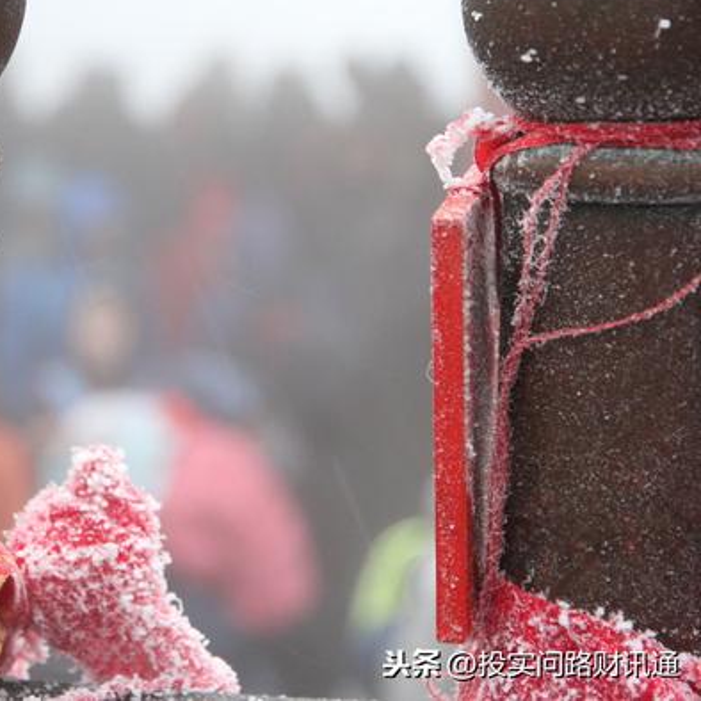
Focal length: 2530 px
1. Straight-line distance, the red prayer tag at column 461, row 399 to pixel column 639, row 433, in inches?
2.3 inches
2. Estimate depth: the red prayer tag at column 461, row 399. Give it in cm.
83.5 centimetres
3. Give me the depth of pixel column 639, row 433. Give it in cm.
83.5 centimetres
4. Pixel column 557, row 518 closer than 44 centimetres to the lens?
no
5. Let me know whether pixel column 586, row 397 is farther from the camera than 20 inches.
yes
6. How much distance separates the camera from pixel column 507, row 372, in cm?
85.1 centimetres
